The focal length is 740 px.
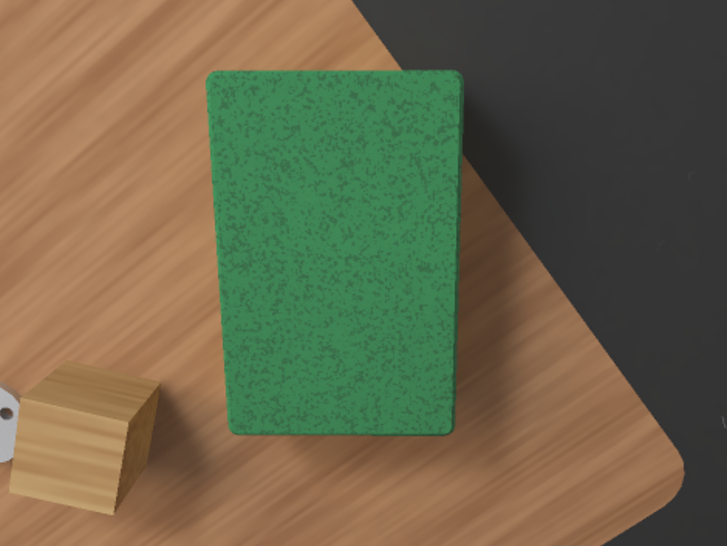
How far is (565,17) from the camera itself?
186 mm

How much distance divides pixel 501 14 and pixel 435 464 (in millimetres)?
124

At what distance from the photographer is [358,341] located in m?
0.176

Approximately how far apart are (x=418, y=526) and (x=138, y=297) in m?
0.106

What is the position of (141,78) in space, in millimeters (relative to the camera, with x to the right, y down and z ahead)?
(-56, -49, 193)

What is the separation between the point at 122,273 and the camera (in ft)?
0.672

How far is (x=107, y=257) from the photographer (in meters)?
0.204

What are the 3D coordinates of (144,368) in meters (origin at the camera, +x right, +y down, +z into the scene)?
(-0.062, 0.027, 0.211)

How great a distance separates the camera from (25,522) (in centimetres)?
22.4

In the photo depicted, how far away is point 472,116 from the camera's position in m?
0.192

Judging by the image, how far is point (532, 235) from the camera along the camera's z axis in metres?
0.199

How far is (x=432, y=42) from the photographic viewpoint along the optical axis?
7.42 inches

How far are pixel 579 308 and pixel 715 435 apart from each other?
57 millimetres
